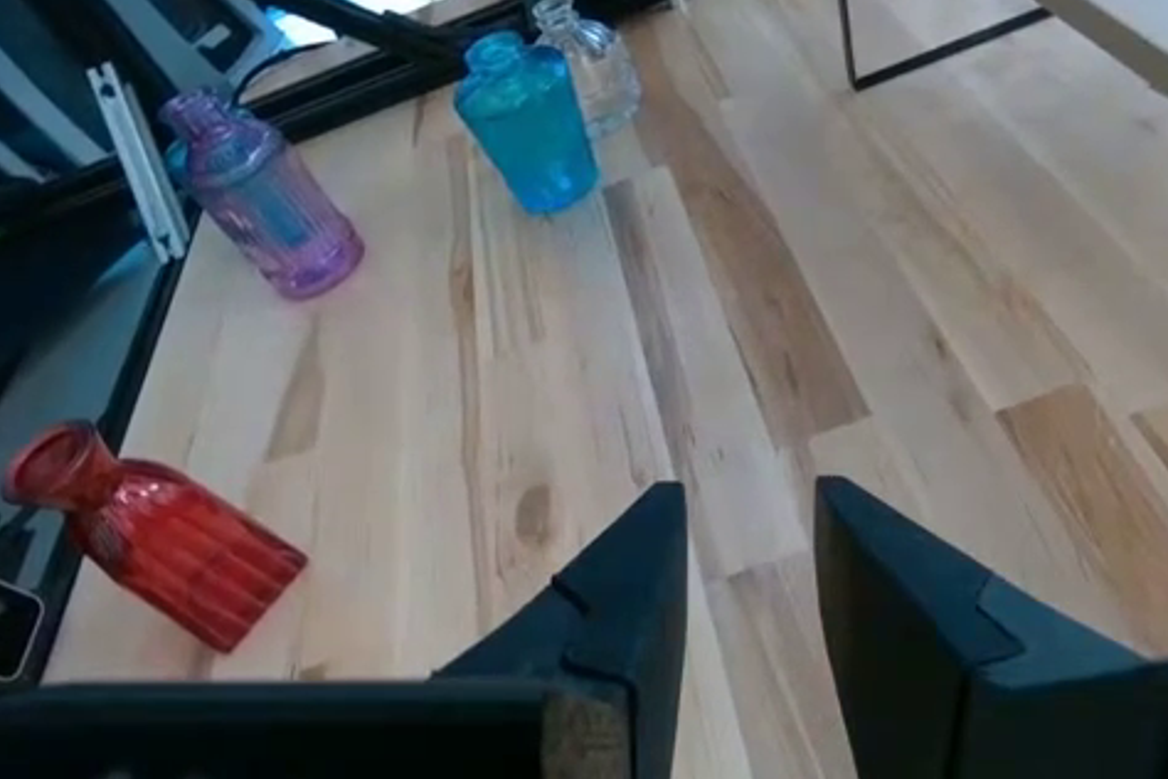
If the image were mirrored left to right before planning, on which side, right or left, would the purple vase located at x=264, y=200 appear?
=> Right.
Assuming the lens faces south, is the blue vase located at x=531, y=131 east or west of the red vase located at x=156, y=541?
=> West.
From the camera's view, is the claim 'the blue vase located at x=531, y=131 is not right of the red vase located at x=156, y=541' mistaken?
=> Yes.
